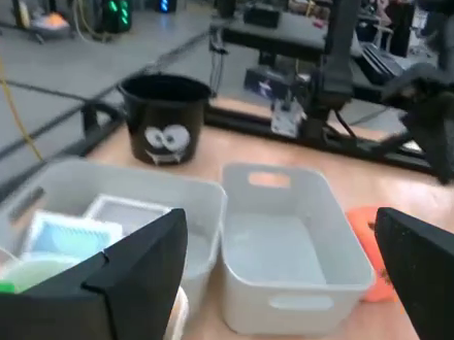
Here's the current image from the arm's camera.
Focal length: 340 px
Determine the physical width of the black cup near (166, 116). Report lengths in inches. The black cup near (166, 116) measures 4.7 in across.
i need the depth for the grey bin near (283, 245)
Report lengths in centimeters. The grey bin near (283, 245) sits 43.1 cm from the camera.
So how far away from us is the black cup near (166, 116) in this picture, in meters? From where the picture was taken, the black cup near (166, 116) is about 0.491 m away.
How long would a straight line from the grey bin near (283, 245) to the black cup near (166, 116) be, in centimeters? distance from the grey bin near (283, 245) to the black cup near (166, 116) is roughly 24.7 cm
